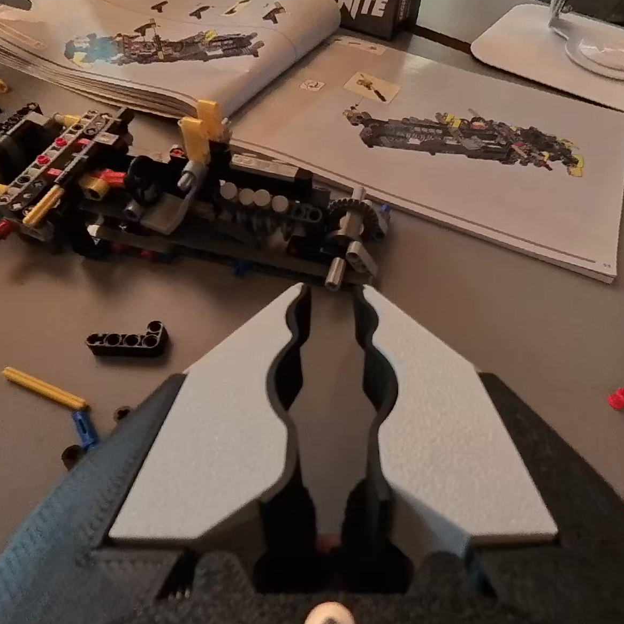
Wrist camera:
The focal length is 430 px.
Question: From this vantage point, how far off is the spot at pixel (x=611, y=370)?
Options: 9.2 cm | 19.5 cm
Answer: 19.5 cm

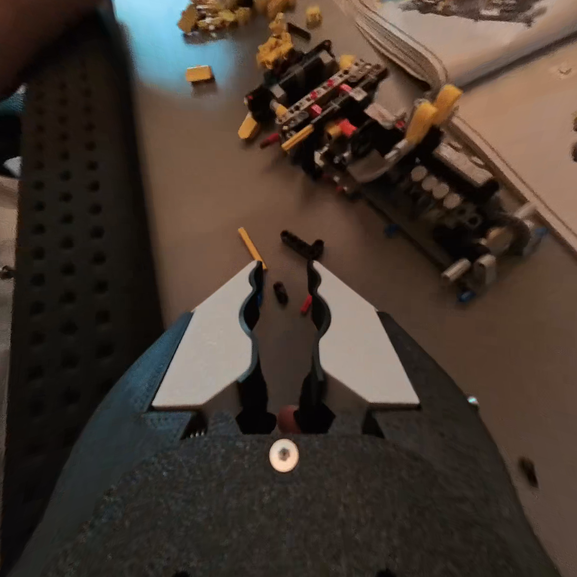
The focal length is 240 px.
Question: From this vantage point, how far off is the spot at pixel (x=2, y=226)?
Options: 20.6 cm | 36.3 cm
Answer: 20.6 cm

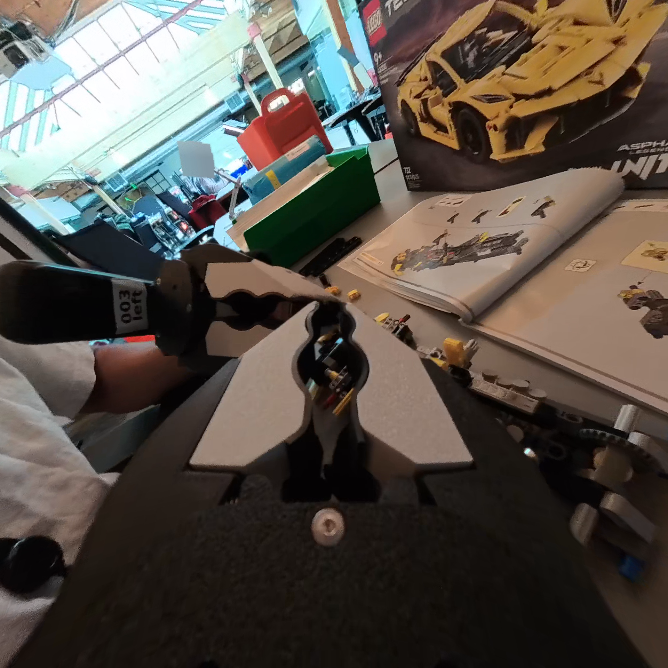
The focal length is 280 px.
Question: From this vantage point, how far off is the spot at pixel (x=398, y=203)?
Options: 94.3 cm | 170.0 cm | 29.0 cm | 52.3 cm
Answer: 52.3 cm

